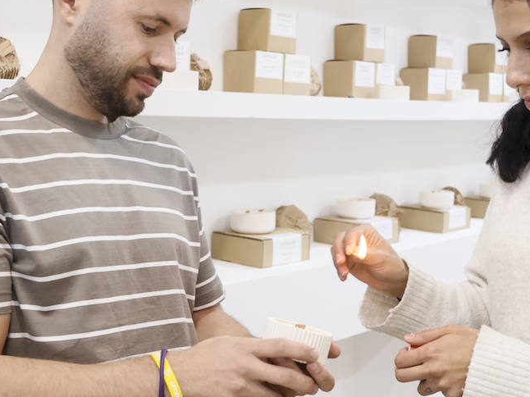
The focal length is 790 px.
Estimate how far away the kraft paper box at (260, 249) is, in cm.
227.3
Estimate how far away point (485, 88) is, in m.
3.244
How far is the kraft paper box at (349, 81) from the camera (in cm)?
260.7
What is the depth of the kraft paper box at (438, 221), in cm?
300.2
